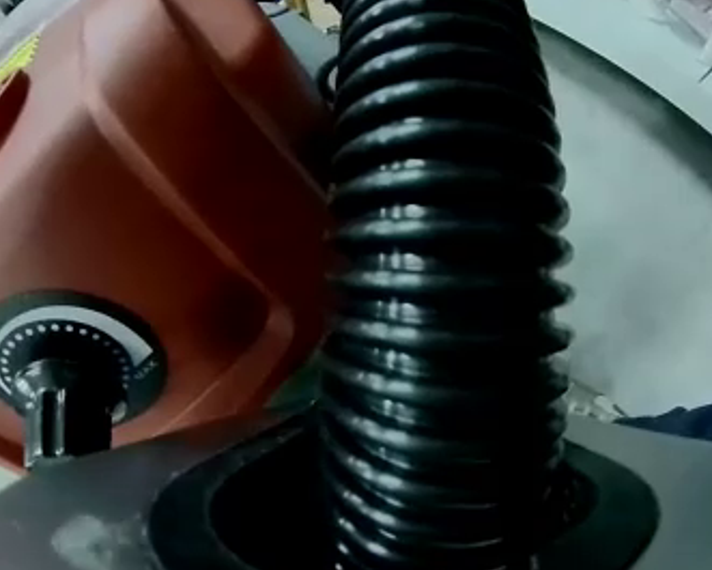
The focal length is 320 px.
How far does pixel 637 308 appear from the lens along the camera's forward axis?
36.9cm

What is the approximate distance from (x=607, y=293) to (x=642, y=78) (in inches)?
13.45

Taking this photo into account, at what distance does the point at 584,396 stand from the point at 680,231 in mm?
343

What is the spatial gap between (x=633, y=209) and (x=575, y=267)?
160 millimetres

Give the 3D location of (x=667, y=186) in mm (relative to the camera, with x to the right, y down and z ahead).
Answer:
(536, -159, 395)

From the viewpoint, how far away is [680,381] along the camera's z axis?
322mm

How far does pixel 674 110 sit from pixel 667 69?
8.98 inches

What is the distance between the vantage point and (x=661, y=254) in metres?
0.375

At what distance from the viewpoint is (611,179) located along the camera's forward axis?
431 millimetres

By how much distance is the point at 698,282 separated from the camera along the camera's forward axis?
1.129 ft

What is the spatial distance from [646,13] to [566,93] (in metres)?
0.220

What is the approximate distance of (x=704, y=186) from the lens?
0.369 metres

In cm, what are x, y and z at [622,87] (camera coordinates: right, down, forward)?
(55.0, -40.6, 46.6)

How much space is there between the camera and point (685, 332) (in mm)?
336

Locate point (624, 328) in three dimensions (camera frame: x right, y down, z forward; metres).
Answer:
(0.372, 0.072, 0.368)

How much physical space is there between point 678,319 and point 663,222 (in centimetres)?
16.4

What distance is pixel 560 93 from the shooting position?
0.506 meters

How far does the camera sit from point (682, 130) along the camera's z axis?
0.402 metres
